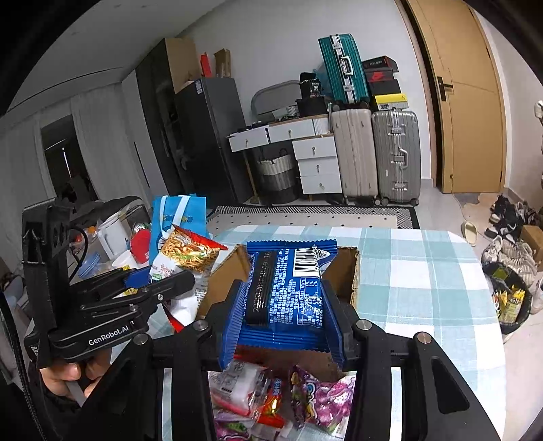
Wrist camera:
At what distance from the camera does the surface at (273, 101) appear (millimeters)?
2020 millimeters.
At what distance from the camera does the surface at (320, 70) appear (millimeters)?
1532 millimeters.
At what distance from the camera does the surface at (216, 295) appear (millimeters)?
305 millimeters.
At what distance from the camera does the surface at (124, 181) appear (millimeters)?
2803 millimeters.
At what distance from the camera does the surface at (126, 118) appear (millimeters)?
2465 millimeters.
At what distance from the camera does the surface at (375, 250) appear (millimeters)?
454 millimeters.
